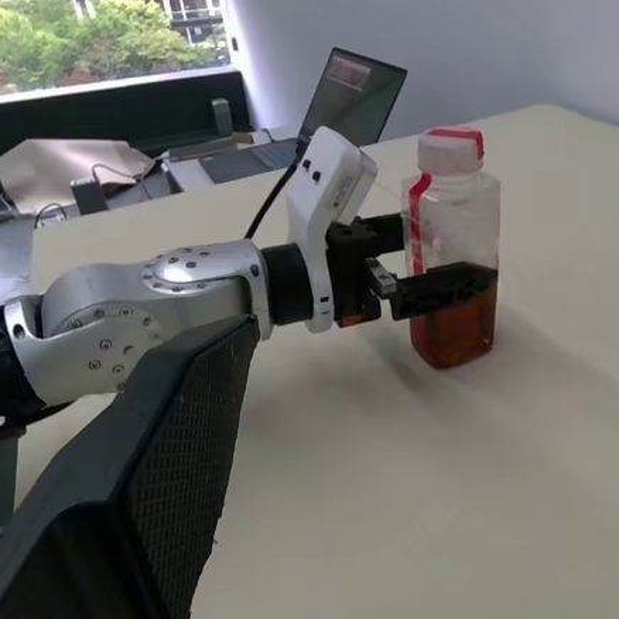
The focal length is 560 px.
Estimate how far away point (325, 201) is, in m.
0.282
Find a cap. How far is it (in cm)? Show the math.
Location: (451, 151)
Edge pixels: (419, 151), (484, 151)
Span in pixels = 484 - 419 = 65 px
Real span ~ 3.8 cm
Depth = focal length * real span / span in pixels = 560 * 3.8 / 65 = 32.7 cm
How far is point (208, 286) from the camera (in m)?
0.279
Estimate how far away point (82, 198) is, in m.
1.406
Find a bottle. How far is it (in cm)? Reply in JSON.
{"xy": [451, 202], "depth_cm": 32.8}
